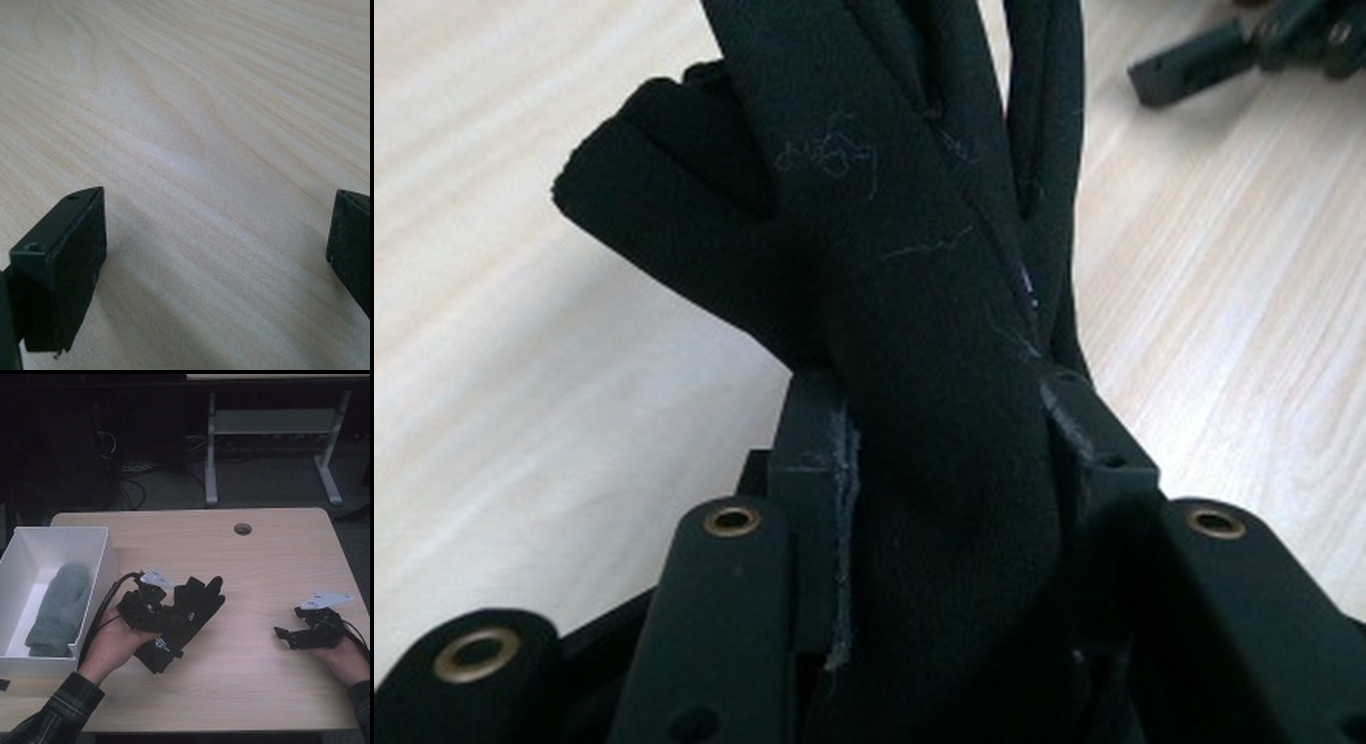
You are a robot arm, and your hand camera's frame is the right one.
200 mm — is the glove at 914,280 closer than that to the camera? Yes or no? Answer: yes
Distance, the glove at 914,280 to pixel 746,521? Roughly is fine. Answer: 38 mm
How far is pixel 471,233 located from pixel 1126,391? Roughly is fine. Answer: 221 mm
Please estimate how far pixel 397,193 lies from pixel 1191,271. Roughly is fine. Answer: 275 mm
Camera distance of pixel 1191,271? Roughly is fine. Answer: 249 mm
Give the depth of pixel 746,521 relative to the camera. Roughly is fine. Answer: 73 mm
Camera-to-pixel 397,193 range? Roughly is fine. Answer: 218 mm
